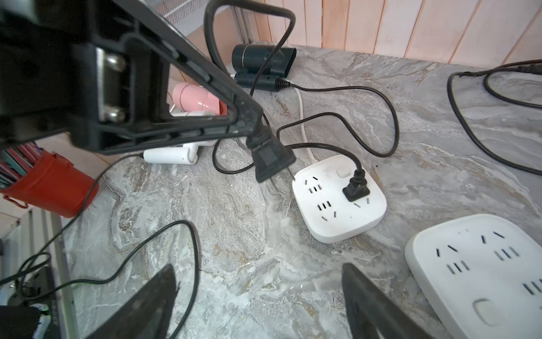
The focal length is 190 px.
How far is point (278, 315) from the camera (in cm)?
21.7
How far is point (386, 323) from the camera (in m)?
0.06
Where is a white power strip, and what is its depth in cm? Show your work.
Pixel: (322, 223)
Edge pixels: (323, 160), (356, 234)
Size in pixels = sqrt((356 - 323)^2 + (234 - 160)^2) = 81 px
True size ≈ 10.0 cm
Distance = focal length * true size / size in pixels = 190 * 10.0 / 81 = 23.5 cm
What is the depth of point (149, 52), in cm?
8.8
